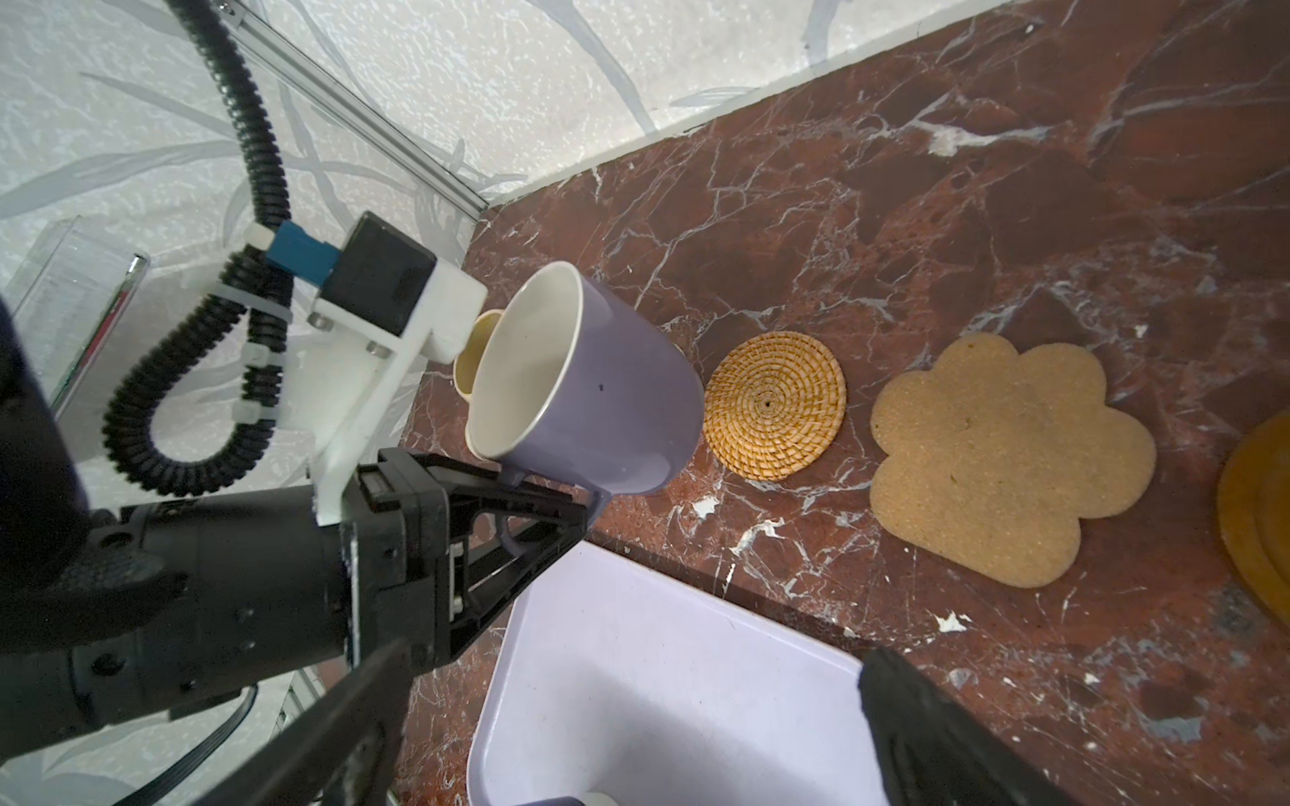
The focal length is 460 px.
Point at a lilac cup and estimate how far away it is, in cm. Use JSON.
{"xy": [600, 398], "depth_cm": 17.5}
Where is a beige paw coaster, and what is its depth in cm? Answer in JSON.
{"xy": [1005, 461], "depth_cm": 23.8}
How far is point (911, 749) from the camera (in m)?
0.078
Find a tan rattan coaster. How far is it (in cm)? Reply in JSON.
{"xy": [775, 405], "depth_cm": 32.9}
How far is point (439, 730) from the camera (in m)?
0.447
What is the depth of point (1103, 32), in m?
0.277
